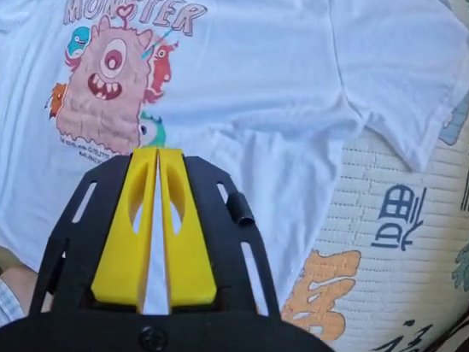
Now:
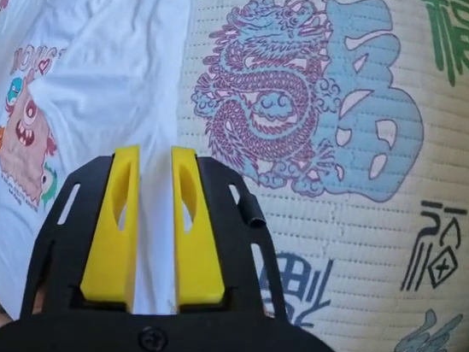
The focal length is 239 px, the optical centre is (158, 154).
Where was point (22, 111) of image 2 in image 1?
[98, 63]
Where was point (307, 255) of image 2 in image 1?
[412, 185]
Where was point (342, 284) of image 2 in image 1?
[429, 207]
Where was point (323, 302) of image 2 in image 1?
[419, 222]
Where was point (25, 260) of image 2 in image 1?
hidden
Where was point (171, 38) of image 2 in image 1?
out of view
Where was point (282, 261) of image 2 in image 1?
[396, 190]
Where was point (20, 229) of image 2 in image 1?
hidden
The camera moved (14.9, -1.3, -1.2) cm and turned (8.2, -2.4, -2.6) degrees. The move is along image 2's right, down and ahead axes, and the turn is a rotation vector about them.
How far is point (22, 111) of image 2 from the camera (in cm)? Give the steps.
Match in image 1: (98, 63)
Lens distortion: too large to triangulate
Estimated depth ≈ 34.1 cm
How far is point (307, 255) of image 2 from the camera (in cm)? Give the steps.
Match in image 1: (412, 185)
Lens distortion: too large to triangulate
Estimated depth ≈ 15.5 cm
